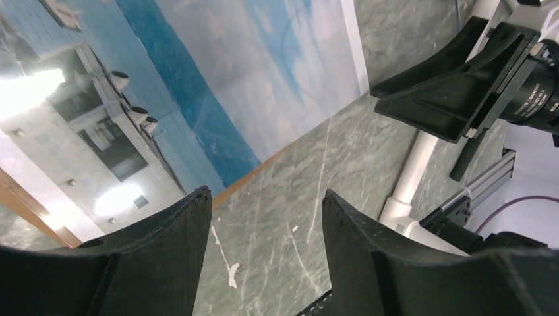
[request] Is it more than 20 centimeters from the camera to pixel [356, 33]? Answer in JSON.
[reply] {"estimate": true}
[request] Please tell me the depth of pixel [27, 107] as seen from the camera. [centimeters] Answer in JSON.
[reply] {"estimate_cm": 17}
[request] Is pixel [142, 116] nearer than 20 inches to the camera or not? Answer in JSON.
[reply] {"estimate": true}
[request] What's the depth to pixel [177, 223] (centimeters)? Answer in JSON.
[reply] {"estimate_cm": 10}
